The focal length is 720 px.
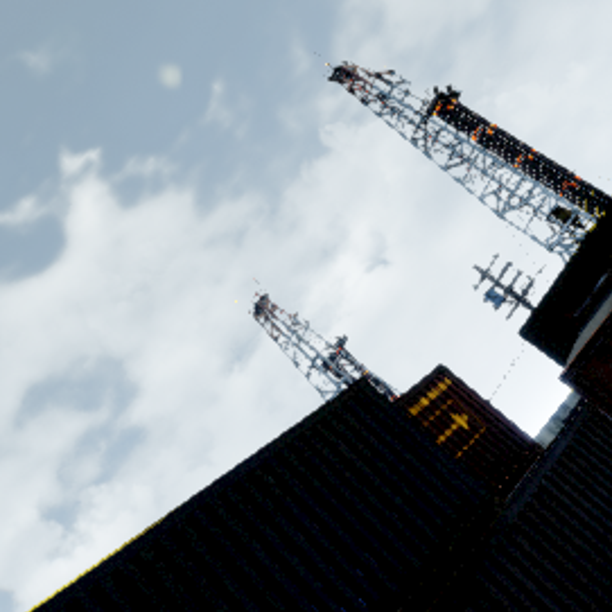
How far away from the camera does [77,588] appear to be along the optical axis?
851 centimetres

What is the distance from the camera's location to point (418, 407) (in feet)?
56.5

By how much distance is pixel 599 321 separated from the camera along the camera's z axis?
969 centimetres

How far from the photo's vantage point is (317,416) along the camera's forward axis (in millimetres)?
11911
